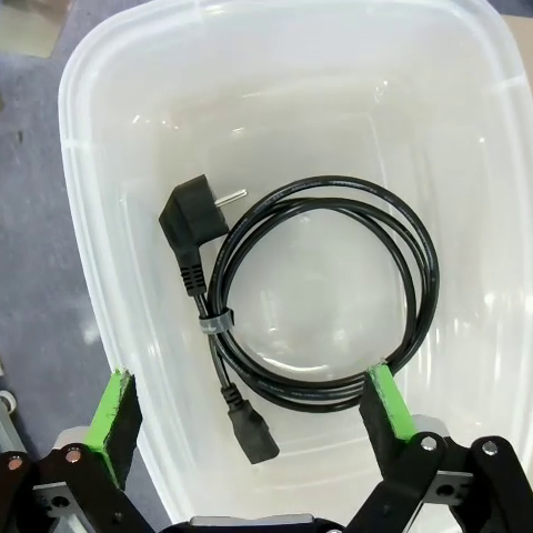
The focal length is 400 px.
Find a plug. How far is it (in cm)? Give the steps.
Position in the image: (250, 430)
Endpoints: (233, 430), (260, 416)
Apparent span = √((260 − 233)² + (430 − 416)²) = 30 px
Actual span ≈ 2.1 cm
Depth = focal length × actual span / apparent span = 400 × 2.1 / 30 = 28.0 cm
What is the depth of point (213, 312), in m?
0.244
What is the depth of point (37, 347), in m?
1.200
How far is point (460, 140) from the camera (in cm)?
19.6
